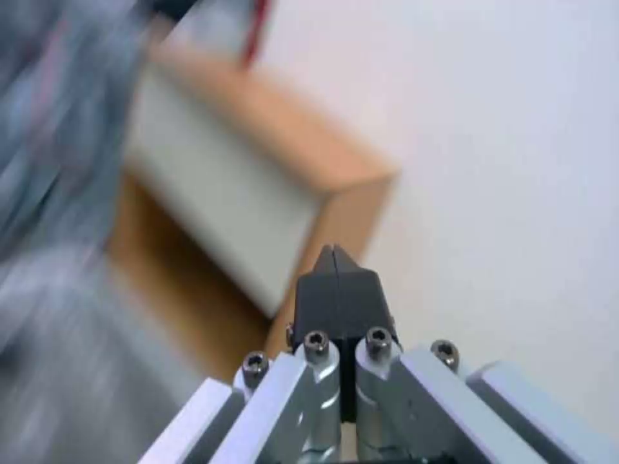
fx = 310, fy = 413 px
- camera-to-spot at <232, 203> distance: 48 cm
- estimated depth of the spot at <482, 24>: 58 cm
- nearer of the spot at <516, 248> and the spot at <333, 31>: the spot at <516, 248>
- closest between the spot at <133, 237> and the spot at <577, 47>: the spot at <577, 47>
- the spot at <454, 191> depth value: 65 cm
